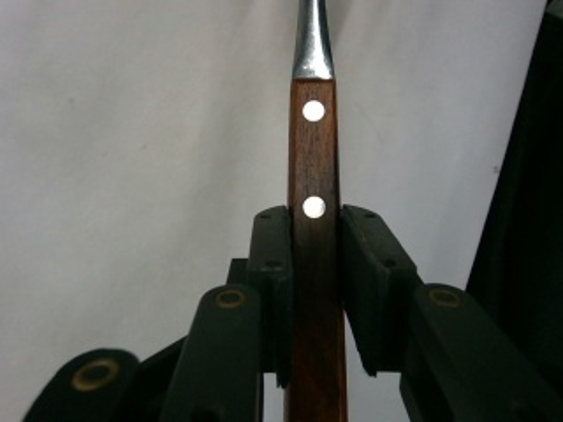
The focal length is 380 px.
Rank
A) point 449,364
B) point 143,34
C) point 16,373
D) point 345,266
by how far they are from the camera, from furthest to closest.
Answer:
1. point 143,34
2. point 16,373
3. point 345,266
4. point 449,364

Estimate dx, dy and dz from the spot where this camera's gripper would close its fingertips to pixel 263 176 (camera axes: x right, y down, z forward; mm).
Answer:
(-17, -21, 39)

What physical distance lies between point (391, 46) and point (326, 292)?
128mm

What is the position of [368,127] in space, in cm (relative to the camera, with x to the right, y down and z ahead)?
(3.7, -3.5, 16.2)

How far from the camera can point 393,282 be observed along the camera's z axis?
0.225 ft

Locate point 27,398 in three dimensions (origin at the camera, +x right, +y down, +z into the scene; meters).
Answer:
(-0.087, 0.064, 0.130)

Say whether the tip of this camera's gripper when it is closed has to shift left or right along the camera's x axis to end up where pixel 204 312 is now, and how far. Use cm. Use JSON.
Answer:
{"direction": "left", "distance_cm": 2.3}

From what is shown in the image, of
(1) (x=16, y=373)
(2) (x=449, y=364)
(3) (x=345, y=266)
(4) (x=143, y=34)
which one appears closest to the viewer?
(2) (x=449, y=364)

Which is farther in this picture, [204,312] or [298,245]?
[298,245]

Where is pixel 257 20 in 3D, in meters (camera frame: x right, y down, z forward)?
(-0.010, -0.080, 0.160)

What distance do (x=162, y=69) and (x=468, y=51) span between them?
13.6cm

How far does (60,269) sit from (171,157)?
57 mm

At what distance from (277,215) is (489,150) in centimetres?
12.4

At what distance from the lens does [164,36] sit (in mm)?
153

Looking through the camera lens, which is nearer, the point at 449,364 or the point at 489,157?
the point at 449,364

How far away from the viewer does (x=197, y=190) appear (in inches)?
5.81

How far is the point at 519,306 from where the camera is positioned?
19.8 centimetres

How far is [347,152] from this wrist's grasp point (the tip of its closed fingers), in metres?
0.06

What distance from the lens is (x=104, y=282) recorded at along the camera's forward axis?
139 millimetres

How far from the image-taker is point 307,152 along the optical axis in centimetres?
9.0

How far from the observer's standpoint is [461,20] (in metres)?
0.17

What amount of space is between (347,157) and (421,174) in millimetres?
33

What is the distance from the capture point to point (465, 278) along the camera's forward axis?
16.0 cm

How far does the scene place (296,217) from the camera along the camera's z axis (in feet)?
0.29

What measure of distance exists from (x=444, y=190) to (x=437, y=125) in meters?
0.03

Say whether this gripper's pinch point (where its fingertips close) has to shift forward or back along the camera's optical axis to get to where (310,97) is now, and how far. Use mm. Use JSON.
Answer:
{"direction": "back", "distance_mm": 22}

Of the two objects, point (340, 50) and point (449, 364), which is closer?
point (449, 364)
